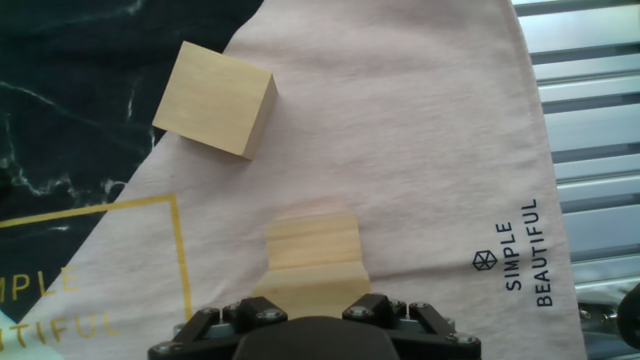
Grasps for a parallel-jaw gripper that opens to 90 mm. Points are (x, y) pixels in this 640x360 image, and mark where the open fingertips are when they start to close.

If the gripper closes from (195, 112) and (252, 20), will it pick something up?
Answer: No

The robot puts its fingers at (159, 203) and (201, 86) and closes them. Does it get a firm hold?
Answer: No

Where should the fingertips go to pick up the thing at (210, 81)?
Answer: [[162, 92], [280, 123]]

